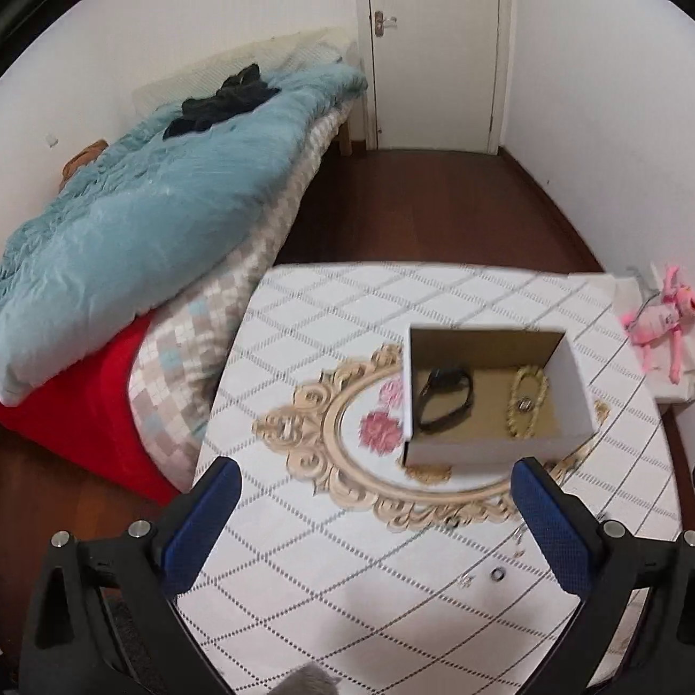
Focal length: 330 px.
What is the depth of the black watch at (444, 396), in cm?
33.5
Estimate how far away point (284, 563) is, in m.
0.252
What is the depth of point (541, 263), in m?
1.162
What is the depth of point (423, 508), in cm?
28.0
